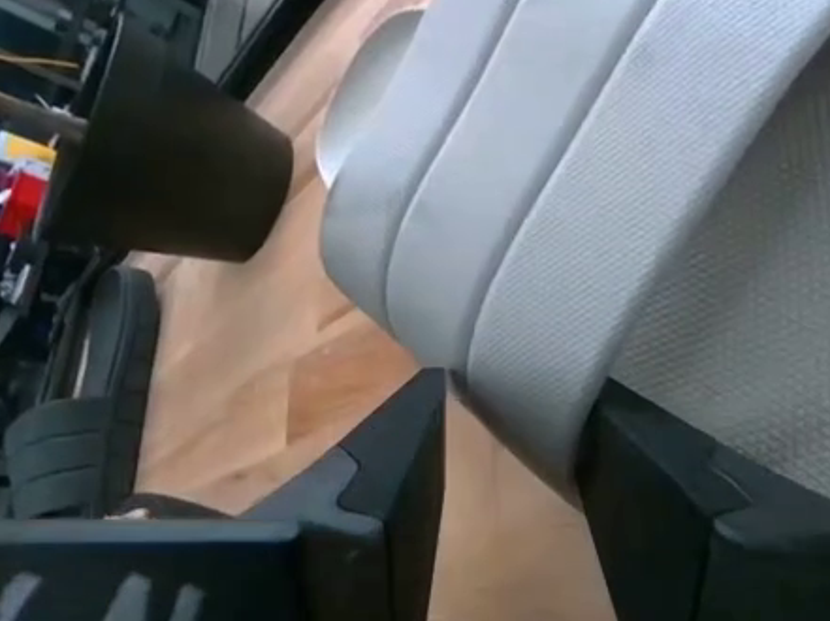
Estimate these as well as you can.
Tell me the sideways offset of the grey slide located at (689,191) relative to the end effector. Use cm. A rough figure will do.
It comes to 2 cm to the right.

